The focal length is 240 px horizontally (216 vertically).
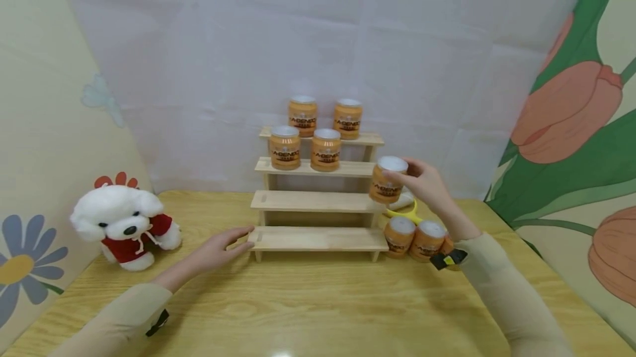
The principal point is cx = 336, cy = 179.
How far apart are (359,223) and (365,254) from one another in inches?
4.29

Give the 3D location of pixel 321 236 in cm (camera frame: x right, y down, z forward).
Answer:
(-3.2, 13.9, 52.8)

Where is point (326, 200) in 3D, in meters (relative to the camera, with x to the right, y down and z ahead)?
(-0.024, 0.054, 0.547)

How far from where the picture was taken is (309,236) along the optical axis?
0.526 m

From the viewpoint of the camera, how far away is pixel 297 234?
52.9 cm

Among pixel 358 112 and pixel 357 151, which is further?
pixel 357 151

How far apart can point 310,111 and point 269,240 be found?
318mm

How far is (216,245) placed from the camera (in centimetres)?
44.3

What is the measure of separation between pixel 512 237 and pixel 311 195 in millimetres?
564

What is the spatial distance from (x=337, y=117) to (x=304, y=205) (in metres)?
0.237

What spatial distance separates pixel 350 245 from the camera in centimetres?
51.6

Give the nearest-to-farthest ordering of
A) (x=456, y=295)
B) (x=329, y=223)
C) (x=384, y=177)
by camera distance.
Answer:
(x=384, y=177)
(x=456, y=295)
(x=329, y=223)

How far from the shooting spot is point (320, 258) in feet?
1.798

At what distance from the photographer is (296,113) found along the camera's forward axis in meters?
0.536

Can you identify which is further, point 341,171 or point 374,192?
point 341,171

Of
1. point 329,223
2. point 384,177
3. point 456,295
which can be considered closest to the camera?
point 384,177

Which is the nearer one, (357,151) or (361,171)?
(361,171)

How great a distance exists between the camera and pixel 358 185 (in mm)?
750

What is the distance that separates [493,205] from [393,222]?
0.426 metres

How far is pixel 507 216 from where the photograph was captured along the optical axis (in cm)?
71.0

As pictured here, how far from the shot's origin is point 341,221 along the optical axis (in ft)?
2.184

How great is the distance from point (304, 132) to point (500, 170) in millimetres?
617

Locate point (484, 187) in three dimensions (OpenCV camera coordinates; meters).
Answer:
(0.480, 0.030, 0.785)
